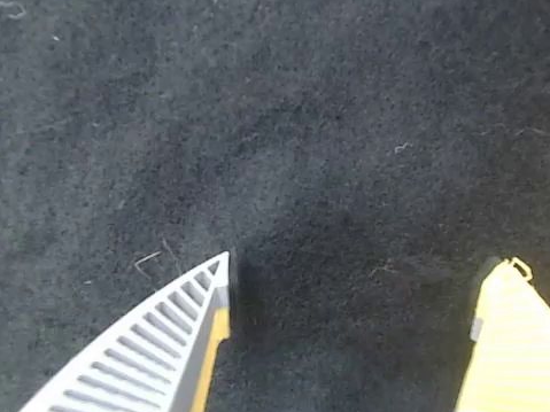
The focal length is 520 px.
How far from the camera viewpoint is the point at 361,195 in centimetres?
12.3

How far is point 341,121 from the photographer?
0.12m

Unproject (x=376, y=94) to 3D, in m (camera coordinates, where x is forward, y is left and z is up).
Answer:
(0.120, -0.023, 0.026)

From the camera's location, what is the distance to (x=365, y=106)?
0.12 metres

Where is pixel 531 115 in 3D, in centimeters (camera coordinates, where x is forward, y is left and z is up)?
(12.1, -5.9, 2.1)

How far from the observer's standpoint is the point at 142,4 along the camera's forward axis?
4.54 inches

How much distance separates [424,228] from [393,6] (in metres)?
0.05

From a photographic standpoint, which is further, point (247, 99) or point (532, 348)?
point (247, 99)

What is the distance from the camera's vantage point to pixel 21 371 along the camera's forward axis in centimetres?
12.8

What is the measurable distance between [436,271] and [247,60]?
0.07 metres

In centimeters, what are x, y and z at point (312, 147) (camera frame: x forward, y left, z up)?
(12.1, -0.9, 1.4)

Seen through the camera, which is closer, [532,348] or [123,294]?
[532,348]

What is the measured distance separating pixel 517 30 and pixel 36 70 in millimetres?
109

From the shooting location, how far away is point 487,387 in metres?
0.09

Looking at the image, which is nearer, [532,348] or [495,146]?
[532,348]

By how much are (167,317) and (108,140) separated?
0.04 m

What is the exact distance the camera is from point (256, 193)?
12.2 centimetres

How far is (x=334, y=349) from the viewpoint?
0.13 m

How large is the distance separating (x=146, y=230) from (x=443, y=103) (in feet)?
0.25

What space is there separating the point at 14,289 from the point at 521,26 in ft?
0.43

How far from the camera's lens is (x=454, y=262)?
0.13 meters
